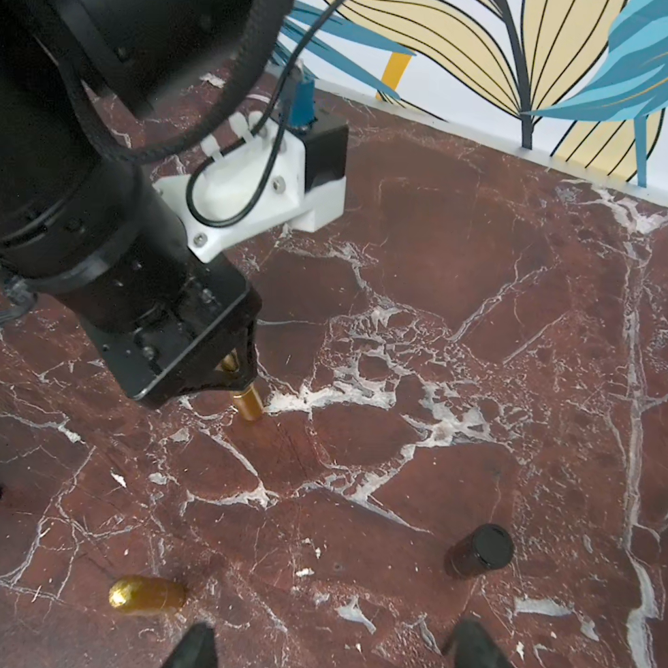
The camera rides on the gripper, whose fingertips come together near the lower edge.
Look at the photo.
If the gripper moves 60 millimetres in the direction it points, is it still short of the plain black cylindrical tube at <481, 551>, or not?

yes

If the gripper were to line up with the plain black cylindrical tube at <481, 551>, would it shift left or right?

Pretty sure it's right.

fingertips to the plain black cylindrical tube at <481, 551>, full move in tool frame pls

Shift 72 millimetres right, 78 millimetres down and 102 millimetres forward.

